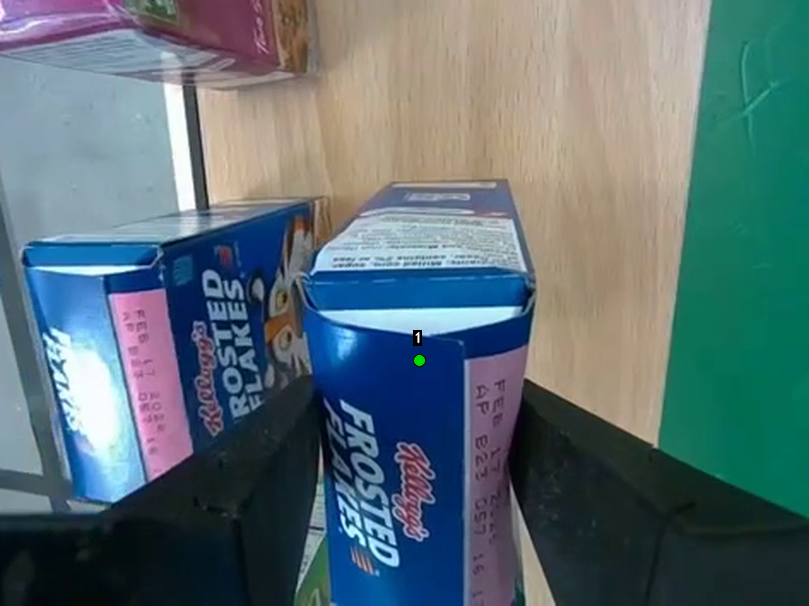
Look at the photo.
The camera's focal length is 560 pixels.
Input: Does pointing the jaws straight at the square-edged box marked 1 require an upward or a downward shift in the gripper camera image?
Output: It's up.
